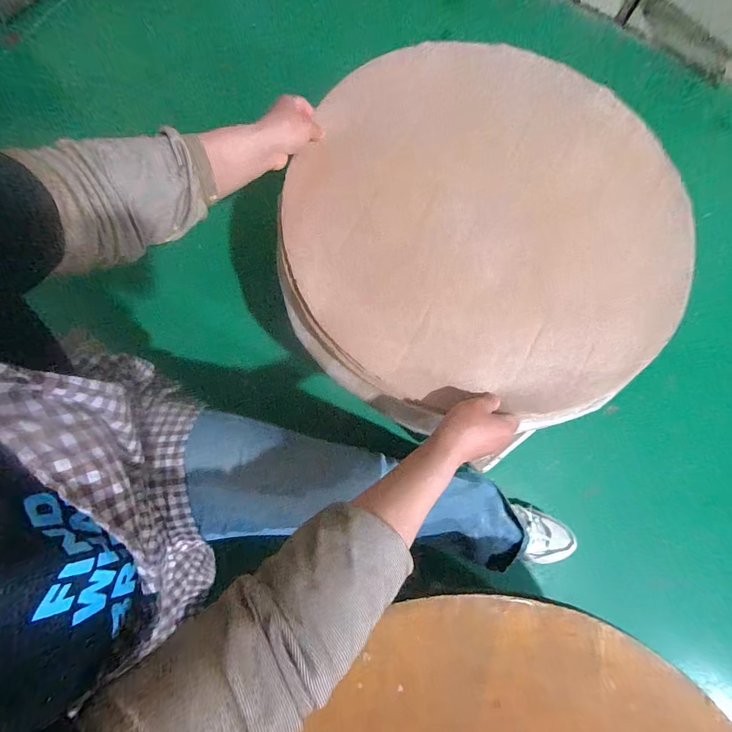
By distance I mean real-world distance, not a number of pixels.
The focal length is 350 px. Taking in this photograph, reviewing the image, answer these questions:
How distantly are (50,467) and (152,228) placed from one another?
26.0 cm

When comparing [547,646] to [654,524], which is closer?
[547,646]

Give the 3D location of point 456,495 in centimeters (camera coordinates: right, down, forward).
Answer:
(14.1, 20.2, 55.3)

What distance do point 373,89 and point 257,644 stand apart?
0.65m

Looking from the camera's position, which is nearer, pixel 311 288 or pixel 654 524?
pixel 311 288

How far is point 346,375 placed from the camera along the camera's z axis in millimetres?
494

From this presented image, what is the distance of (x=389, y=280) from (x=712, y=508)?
1.08 meters

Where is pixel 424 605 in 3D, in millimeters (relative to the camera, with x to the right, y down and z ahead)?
(68, 281, 415)

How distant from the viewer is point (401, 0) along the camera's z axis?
1.06 meters

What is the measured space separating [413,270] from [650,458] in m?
1.03

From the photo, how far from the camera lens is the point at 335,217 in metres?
0.47

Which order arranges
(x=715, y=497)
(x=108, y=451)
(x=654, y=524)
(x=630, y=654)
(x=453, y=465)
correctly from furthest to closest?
(x=654, y=524)
(x=715, y=497)
(x=630, y=654)
(x=453, y=465)
(x=108, y=451)

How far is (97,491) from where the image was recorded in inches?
9.52

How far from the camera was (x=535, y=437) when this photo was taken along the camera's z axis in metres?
0.79

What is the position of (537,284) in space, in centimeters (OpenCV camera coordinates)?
(23.4, -11.2, 48.5)

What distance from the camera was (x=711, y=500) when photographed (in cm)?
91.9

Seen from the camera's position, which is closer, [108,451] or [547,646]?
[108,451]

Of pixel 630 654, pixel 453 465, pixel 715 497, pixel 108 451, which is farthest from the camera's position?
pixel 715 497

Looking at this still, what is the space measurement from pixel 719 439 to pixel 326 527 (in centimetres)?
116.4

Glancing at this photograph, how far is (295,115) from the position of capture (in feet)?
1.50

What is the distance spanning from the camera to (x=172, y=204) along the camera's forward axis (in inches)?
14.63

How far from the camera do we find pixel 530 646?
41.2cm

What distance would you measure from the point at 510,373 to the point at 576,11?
44.60 inches
